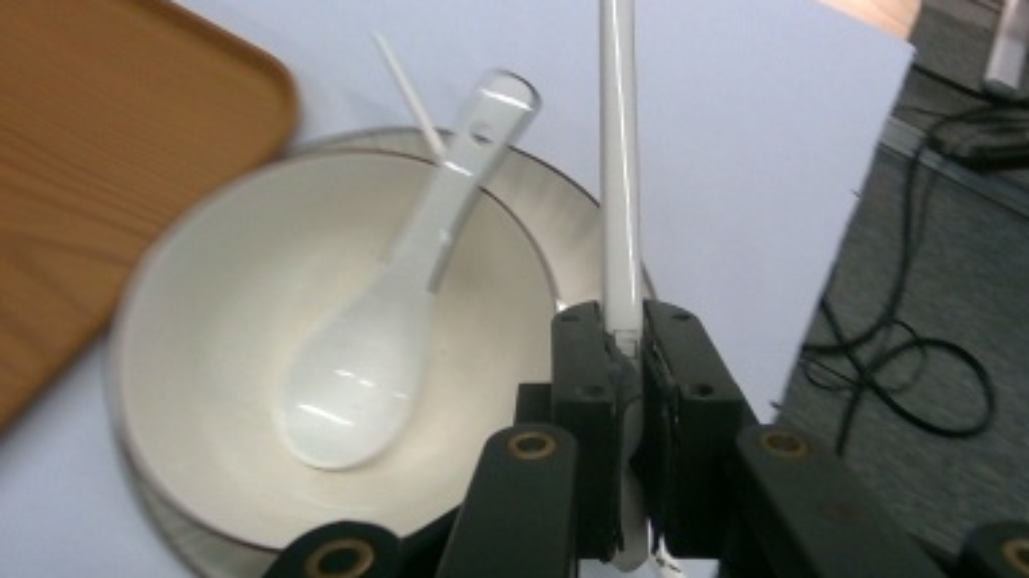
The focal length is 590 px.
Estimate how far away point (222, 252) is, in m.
0.17
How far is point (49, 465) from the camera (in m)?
0.20
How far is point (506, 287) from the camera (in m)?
0.20
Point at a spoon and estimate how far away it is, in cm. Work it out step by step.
Position in the image: (355, 371)
Endpoints: (313, 466), (508, 75)
Span in pixels = sqrt((508 - 313)^2 + (466 - 75)^2) = 437 px
True span: about 13.6 cm
Depth = focal length * true span / span in pixels = 590 * 13.6 / 437 = 18.4 cm
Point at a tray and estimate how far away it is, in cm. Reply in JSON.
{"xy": [149, 109], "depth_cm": 25.4}
